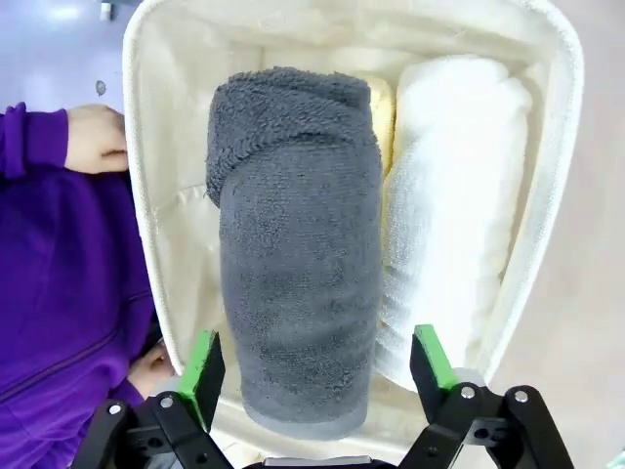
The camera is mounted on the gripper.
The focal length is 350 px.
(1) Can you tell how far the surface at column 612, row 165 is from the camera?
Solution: Around 192 mm
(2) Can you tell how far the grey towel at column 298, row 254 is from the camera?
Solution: Around 135 mm
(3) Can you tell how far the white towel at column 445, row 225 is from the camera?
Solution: Around 167 mm
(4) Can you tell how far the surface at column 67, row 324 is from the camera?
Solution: Around 330 mm
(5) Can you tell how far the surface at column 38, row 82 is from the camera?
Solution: Around 1367 mm
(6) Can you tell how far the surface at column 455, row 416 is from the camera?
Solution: Around 82 mm
